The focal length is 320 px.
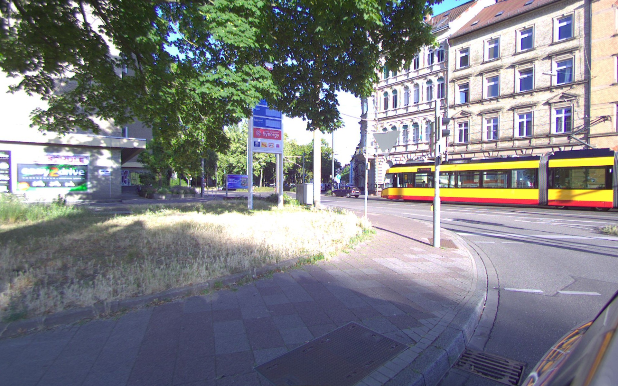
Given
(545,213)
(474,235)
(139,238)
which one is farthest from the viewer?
(545,213)

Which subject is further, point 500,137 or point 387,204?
point 500,137

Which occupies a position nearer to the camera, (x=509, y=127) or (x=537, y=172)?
(x=537, y=172)

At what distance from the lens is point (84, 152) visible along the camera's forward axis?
20.6 meters

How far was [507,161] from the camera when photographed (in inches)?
849

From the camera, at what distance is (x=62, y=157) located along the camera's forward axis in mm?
20005

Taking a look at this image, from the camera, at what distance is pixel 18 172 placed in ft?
62.2

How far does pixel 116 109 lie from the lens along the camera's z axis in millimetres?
10720

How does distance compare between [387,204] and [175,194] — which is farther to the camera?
[175,194]

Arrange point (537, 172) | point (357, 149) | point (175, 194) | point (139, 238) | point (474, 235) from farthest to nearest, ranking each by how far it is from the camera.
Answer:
1. point (357, 149)
2. point (175, 194)
3. point (537, 172)
4. point (474, 235)
5. point (139, 238)

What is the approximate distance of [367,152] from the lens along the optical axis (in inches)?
372

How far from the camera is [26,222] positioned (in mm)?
8132

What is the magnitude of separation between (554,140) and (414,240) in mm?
25380

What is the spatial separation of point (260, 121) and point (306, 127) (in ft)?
23.5

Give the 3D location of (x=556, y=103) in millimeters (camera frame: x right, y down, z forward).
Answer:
(20326, -6700, 25830)

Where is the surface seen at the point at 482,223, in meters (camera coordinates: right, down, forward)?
(6.81, 1.26, 12.21)

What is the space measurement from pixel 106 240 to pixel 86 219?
4452mm

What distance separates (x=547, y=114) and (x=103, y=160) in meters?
34.0

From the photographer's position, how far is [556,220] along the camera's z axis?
42.5 feet

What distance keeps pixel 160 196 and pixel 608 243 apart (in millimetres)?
26091

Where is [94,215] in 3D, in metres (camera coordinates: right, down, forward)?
(-7.18, 0.85, 10.89)

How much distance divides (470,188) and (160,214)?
69.1 ft

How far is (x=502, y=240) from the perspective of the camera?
8626 mm
